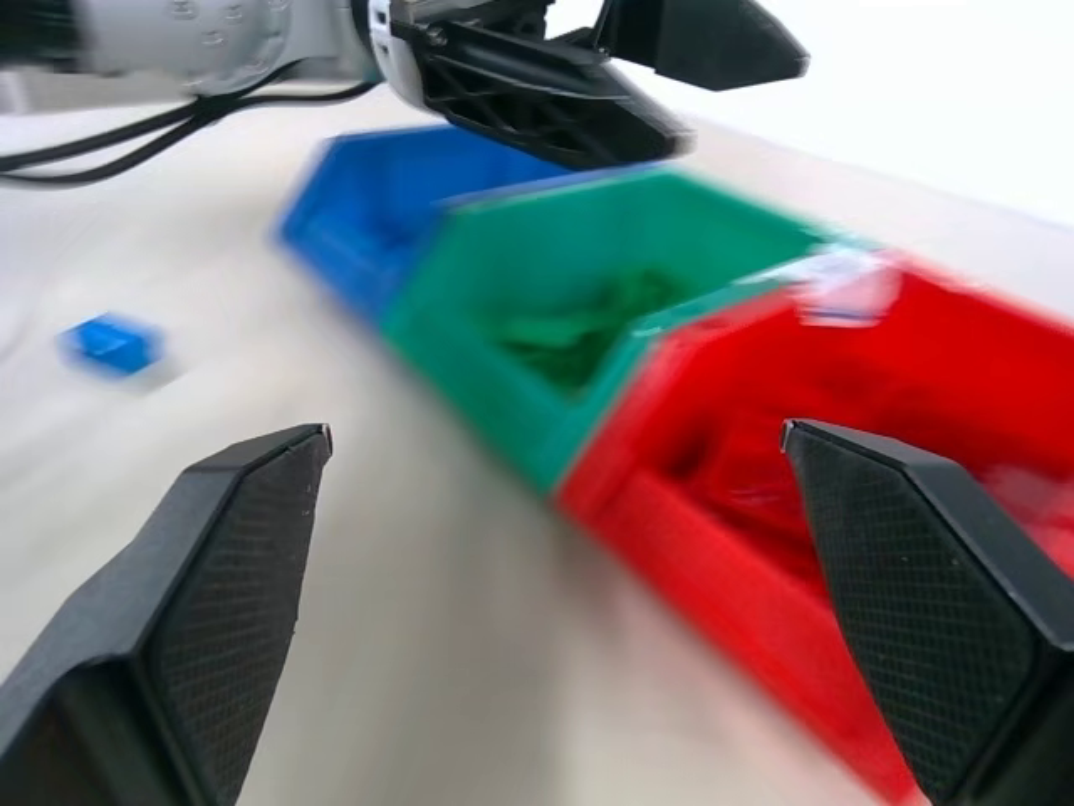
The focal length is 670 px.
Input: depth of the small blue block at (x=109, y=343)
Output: 29.0 centimeters
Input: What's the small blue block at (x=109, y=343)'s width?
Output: 2.2 centimeters
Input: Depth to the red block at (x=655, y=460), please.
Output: 23.1 centimeters
